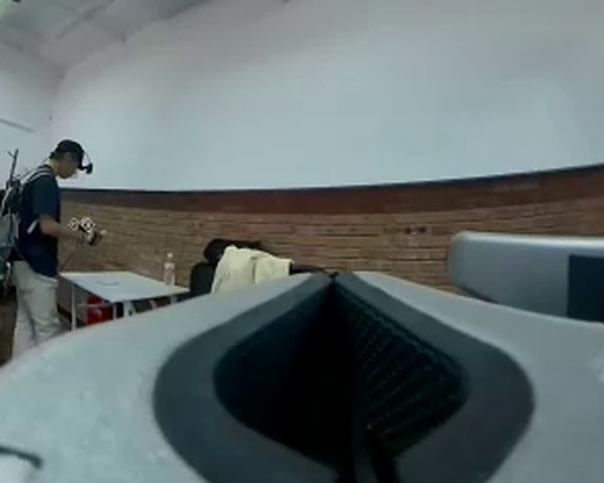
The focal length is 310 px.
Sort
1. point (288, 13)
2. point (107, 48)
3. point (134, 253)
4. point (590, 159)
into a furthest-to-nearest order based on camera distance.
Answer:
point (107, 48) > point (134, 253) > point (288, 13) > point (590, 159)

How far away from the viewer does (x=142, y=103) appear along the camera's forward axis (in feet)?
7.981

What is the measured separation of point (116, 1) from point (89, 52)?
127.1cm

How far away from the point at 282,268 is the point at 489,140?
3.797ft

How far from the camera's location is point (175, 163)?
2203 mm

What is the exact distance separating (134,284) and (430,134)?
2224 millimetres

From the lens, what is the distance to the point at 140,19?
238.3 cm

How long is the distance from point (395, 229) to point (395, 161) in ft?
1.160

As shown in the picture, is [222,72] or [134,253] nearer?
[222,72]

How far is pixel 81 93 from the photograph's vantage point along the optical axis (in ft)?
10.171

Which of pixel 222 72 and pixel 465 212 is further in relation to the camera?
pixel 222 72

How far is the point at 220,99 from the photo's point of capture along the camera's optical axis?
6.503 feet

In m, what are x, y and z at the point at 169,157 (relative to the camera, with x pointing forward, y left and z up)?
(2.235, 1.018, 0.586)

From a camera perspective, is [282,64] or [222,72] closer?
[282,64]

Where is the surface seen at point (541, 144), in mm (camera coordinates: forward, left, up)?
(1115, -1076, 360)

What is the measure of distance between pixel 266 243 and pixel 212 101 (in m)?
1.066

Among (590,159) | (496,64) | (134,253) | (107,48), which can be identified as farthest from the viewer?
(107,48)

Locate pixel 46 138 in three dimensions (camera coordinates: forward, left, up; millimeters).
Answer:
(3460, 3480, 1082)

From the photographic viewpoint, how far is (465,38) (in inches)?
47.43

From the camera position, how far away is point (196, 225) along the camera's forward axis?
225.1 cm

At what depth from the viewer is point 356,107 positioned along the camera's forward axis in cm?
152.2

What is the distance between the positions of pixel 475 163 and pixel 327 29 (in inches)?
46.98

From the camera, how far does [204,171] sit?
2.057m
